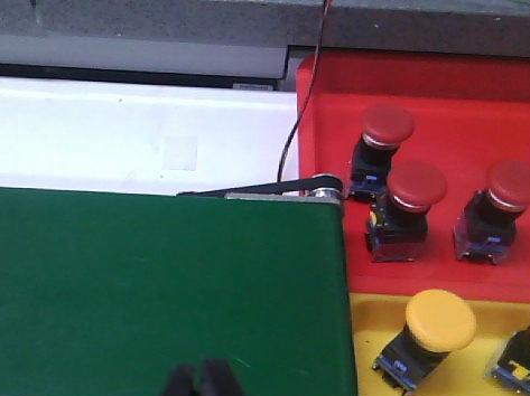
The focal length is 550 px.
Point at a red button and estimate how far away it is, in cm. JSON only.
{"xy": [388, 123], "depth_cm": 39.4}
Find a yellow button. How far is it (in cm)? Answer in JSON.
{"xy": [439, 319], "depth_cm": 30.8}
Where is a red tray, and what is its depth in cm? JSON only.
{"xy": [484, 111], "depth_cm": 50.7}
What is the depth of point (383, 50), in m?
0.483
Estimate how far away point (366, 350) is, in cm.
37.9
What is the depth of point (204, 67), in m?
0.525
